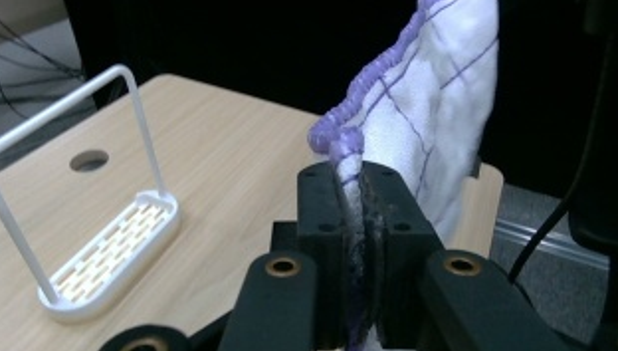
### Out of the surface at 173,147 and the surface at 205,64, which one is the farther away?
the surface at 205,64

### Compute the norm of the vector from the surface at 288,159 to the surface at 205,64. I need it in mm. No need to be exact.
approximately 1010 mm

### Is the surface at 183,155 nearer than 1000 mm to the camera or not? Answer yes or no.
yes

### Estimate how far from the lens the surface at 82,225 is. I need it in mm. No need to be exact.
approximately 494 mm

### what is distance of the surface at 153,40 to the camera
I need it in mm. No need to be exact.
approximately 1519 mm

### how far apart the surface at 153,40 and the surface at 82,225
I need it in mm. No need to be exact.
approximately 1194 mm

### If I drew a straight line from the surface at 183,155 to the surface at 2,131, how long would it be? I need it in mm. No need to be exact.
approximately 1489 mm

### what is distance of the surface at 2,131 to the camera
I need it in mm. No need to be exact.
approximately 1670 mm

